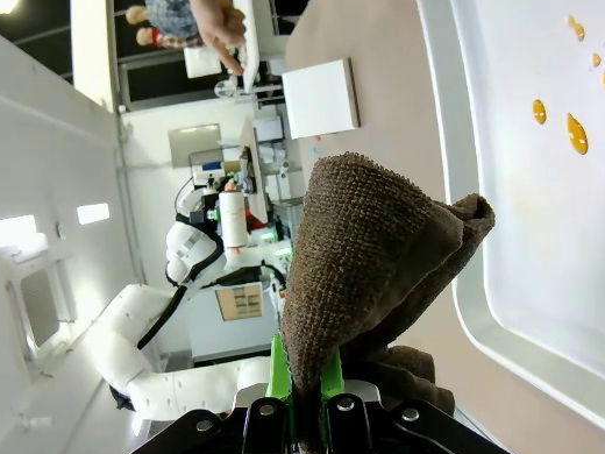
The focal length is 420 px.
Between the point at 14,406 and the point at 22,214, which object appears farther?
the point at 22,214

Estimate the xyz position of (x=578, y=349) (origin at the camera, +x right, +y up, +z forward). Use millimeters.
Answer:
(191, -83, 241)

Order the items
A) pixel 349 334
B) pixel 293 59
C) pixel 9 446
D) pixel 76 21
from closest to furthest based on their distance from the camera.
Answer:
pixel 349 334, pixel 293 59, pixel 9 446, pixel 76 21

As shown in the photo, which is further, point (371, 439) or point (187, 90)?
point (187, 90)

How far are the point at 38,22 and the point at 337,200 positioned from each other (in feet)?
20.721

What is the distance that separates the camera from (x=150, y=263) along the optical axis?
18.788 ft

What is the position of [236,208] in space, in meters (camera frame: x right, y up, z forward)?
(-0.121, 0.033, 0.776)

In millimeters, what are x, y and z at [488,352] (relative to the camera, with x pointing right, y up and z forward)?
(151, -101, 312)

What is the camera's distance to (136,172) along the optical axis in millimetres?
5652

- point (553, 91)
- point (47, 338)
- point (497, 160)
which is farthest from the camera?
point (47, 338)

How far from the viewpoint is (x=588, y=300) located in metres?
0.231

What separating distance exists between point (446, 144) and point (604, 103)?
0.511ft

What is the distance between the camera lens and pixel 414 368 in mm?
153

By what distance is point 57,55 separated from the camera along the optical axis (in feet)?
15.595

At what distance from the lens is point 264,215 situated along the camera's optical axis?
2.449 meters

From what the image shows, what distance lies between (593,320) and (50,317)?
339.6 cm

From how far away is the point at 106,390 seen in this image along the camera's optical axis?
3489mm

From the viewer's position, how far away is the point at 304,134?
664mm

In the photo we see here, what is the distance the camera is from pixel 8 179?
2512mm

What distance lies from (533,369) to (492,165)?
0.529ft

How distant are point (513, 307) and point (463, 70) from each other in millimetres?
201

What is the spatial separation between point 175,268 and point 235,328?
15.298 feet

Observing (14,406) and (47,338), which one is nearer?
(14,406)
